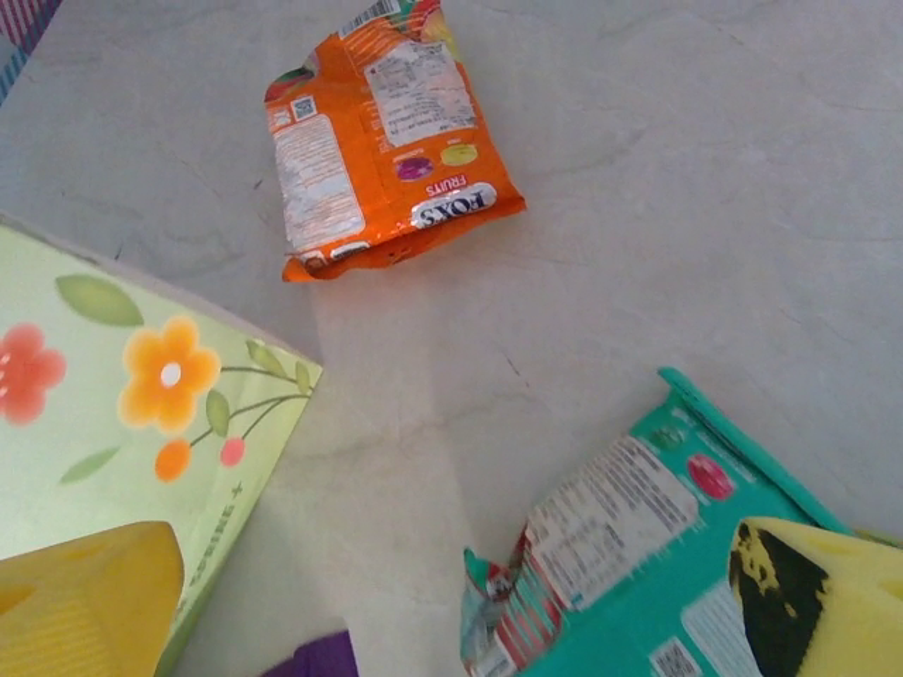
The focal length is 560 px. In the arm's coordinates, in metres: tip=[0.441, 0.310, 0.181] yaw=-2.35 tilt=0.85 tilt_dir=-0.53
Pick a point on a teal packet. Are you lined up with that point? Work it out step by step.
Teal packet: at (621, 564)
Spot straight below the gripper: (547, 547)
Error right in the picture ≈ 0.026 m
Error up in the picture ≈ -0.007 m
Picture right, in the arm's axes = (cos(yaw), sin(yaw)) = (cos(-2.35), sin(-2.35)) = (-0.703, -0.711)
Picture up, in the arm's axes = (-sin(yaw), cos(yaw)) = (0.711, -0.703)
Move = error right * picture right + error up * picture up = 0.026 * (-0.703, -0.711) + (-0.007) * (0.711, -0.703) = (-0.023, -0.014) m
Goal = tip + move = (0.441, 0.310) + (-0.023, -0.014) = (0.418, 0.296) m
Length of the move = sqrt((-0.023)^2 + (-0.014)^2) = 0.027 m
Lined up (within 0.02 m)? 0.027 >= 0.02, so no
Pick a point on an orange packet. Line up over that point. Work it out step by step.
Orange packet: at (381, 134)
Spot straight below the gripper: (547, 547)
Error right in the picture ≈ -0.065 m
Error up in the picture ≈ 0.193 m
Picture right, in the arm's axes = (cos(yaw), sin(yaw)) = (cos(-2.35), sin(-2.35)) = (-0.703, -0.711)
Picture up, in the arm's axes = (-sin(yaw), cos(yaw)) = (0.711, -0.703)
Move = error right * picture right + error up * picture up = -0.065 * (-0.703, -0.711) + 0.193 * (0.711, -0.703) = (0.183, -0.089) m
Goal = tip + move = (0.441, 0.310) + (0.183, -0.089) = (0.624, 0.221) m
Length of the move = sqrt(0.183^2 + (-0.089)^2) = 0.203 m
Lined up before the move (within 0.02 m)? 0.203 >= 0.02, so no
